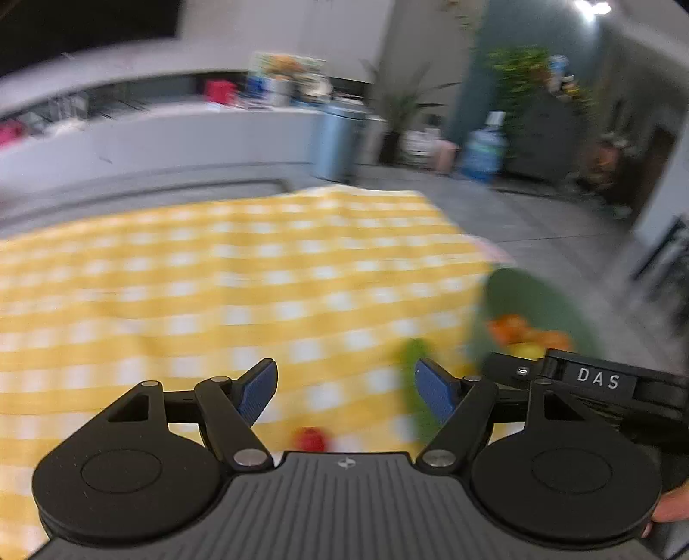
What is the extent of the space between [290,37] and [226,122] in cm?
62.9

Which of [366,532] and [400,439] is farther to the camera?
[400,439]

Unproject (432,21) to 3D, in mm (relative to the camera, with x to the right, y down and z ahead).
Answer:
(563, -1729, 1508)

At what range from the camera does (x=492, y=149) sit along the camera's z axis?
2030 millimetres

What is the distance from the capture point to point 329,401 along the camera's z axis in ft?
0.93

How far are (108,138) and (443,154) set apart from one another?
1.99 meters

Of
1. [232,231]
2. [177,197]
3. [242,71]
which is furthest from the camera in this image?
[242,71]

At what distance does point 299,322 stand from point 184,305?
0.428 ft

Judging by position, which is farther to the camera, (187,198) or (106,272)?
(187,198)

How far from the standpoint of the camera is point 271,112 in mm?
1396

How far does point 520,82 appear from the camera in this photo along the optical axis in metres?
1.86

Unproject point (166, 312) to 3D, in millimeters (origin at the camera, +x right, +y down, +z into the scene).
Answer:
(-193, 28, 309)

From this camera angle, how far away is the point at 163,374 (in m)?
0.25

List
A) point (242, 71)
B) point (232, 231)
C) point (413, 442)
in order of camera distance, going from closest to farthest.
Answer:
point (413, 442), point (232, 231), point (242, 71)

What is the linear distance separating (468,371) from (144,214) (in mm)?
510

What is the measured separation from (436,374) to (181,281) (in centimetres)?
32.7

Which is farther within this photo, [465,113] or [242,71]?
[465,113]

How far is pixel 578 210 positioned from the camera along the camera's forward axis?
268.3 centimetres

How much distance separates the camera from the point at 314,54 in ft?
4.84

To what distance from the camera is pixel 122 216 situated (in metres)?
0.41

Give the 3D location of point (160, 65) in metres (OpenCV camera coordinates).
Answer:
(-0.950, -1.140, 1.153)

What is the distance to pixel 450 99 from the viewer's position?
1.99 meters

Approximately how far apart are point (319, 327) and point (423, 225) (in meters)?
0.32
